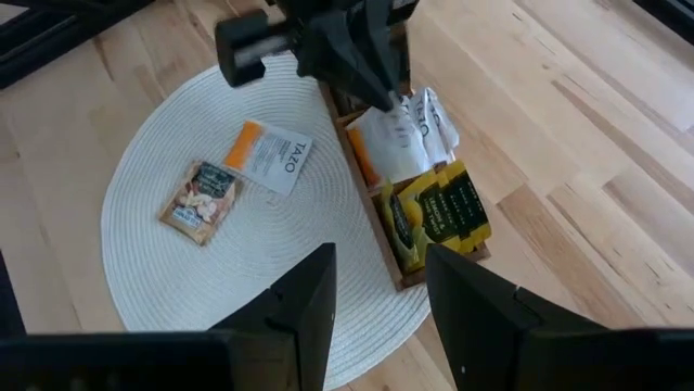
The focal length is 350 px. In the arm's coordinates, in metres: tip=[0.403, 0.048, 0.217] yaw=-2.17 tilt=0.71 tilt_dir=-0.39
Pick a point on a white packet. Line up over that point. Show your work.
White packet: at (410, 129)
Going straight down, the gripper lands at: (407, 296)
Gap right in the image: about 0.011 m
Gap up in the image: about 0.124 m
Image right, in the arm's axes = (cos(yaw), sin(yaw)) = (cos(-2.17), sin(-2.17)) = (-0.564, -0.826)
Image up, in the arm's axes = (-sin(yaw), cos(yaw)) = (0.826, -0.564)
Move = gap right * image right + gap up * image up = 0.011 * (-0.564, -0.826) + 0.124 * (0.826, -0.564) = (0.096, -0.079) m
New position = tip + move = (0.403, 0.048) + (0.096, -0.079) = (0.499, -0.031) m
Length of the move = sqrt(0.096^2 + (-0.079)^2) = 0.124 m
Lined up before moving (within 0.02 m)? 0.124 >= 0.02, so no
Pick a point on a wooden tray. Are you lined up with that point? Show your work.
Wooden tray: at (382, 235)
Going straight down, the gripper lands at: (407, 296)
Gap right in the image: about -0.018 m
Gap up in the image: about 0.051 m
Image right, in the arm's axes = (cos(yaw), sin(yaw)) = (cos(-2.17), sin(-2.17)) = (-0.564, -0.826)
Image up, in the arm's axes = (-sin(yaw), cos(yaw)) = (0.826, -0.564)
Move = gap right * image right + gap up * image up = -0.018 * (-0.564, -0.826) + 0.051 * (0.826, -0.564) = (0.052, -0.014) m
New position = tip + move = (0.403, 0.048) + (0.052, -0.014) = (0.455, 0.034) m
Length of the move = sqrt(0.052^2 + (-0.014)^2) = 0.054 m
Lined up (within 0.02 m)? 0.054 >= 0.02, so no
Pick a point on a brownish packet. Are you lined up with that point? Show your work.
Brownish packet: at (201, 200)
Going straight down, the gripper lands at: (407, 296)
Gap right in the image: about -0.206 m
Gap up in the image: about 0.096 m
Image right, in the arm's axes = (cos(yaw), sin(yaw)) = (cos(-2.17), sin(-2.17)) = (-0.564, -0.826)
Image up, in the arm's axes = (-sin(yaw), cos(yaw)) = (0.826, -0.564)
Move = gap right * image right + gap up * image up = -0.206 * (-0.564, -0.826) + 0.096 * (0.826, -0.564) = (0.195, 0.116) m
New position = tip + move = (0.403, 0.048) + (0.195, 0.116) = (0.598, 0.164) m
Length of the move = sqrt(0.195^2 + 0.116^2) = 0.227 m
Lined up (within 0.02 m)? 0.227 >= 0.02, so no
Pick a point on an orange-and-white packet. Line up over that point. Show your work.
Orange-and-white packet: at (271, 155)
Going straight down, the gripper lands at: (407, 296)
Gap right in the image: about -0.134 m
Gap up in the image: about 0.142 m
Image right, in the arm's axes = (cos(yaw), sin(yaw)) = (cos(-2.17), sin(-2.17)) = (-0.564, -0.826)
Image up, in the arm's axes = (-sin(yaw), cos(yaw)) = (0.826, -0.564)
Move = gap right * image right + gap up * image up = -0.134 * (-0.564, -0.826) + 0.142 * (0.826, -0.564) = (0.193, 0.031) m
New position = tip + move = (0.403, 0.048) + (0.193, 0.031) = (0.596, 0.079) m
Length of the move = sqrt(0.193^2 + 0.031^2) = 0.195 m
Lined up before moving (within 0.02 m)? 0.195 >= 0.02, so no
